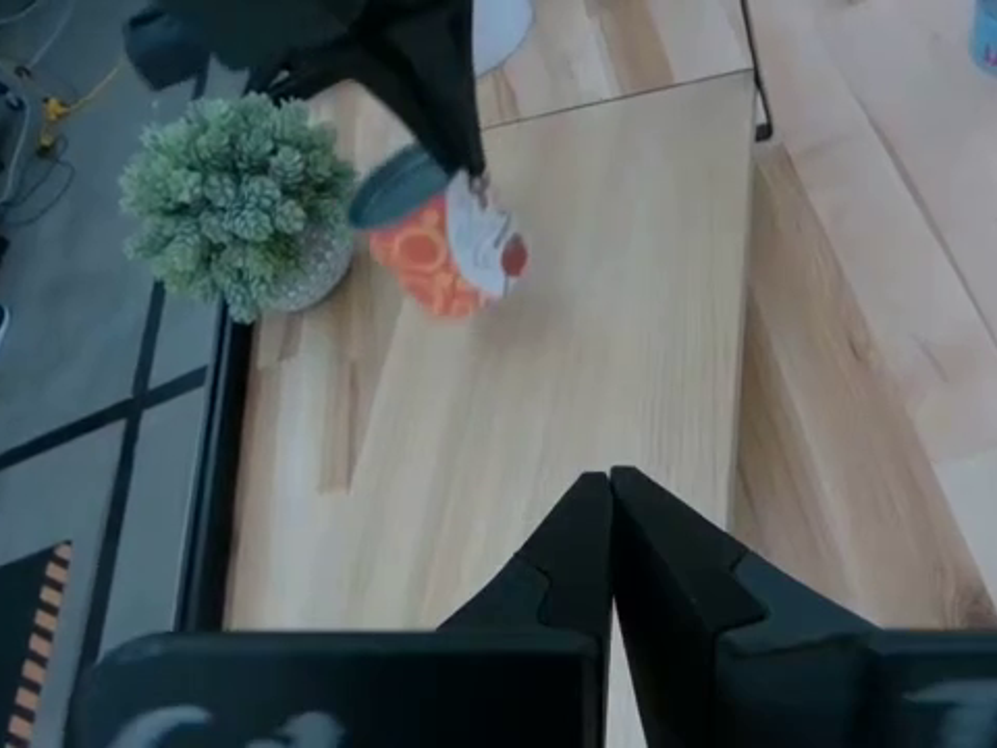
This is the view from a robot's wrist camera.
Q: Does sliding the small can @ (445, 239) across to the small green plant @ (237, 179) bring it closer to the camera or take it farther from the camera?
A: farther
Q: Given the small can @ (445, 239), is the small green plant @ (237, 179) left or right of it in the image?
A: left
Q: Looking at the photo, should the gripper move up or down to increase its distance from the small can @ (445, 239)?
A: down
